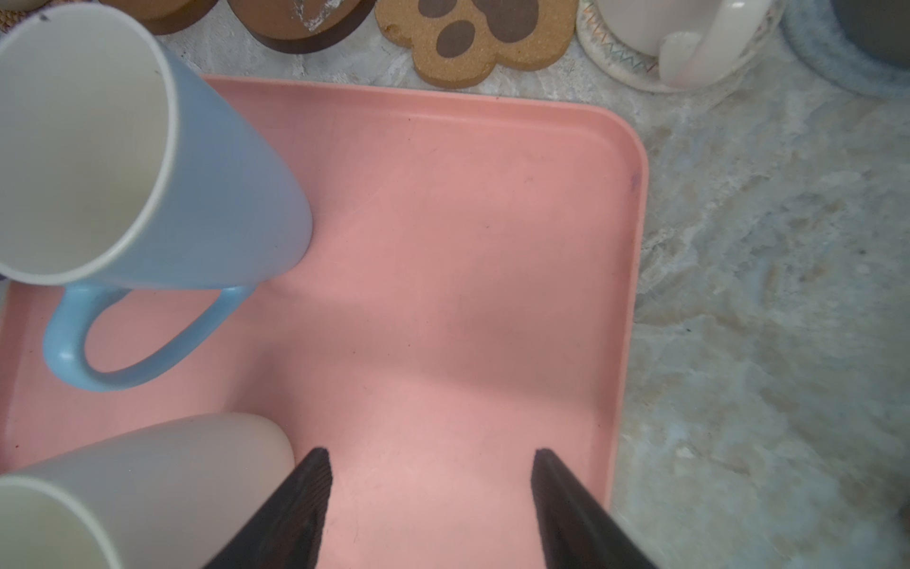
Q: Nudge the light-blue mug located at (x=216, y=218) a little rightward in the picture: are the cream-white mug located at (x=677, y=30) and the light-blue mug located at (x=216, y=218) then closer together or further apart? Format: JSON
A: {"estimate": "closer together"}
Q: Is the light-blue mug located at (x=216, y=218) farther from the left or right edge of the photo? Format: JSON
A: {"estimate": "right"}
Q: If a rail moved the gripper sideways until it reached the cream-white mug located at (x=677, y=30), would it carry the gripper left or right in the camera image? Format: JSON
A: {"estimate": "right"}
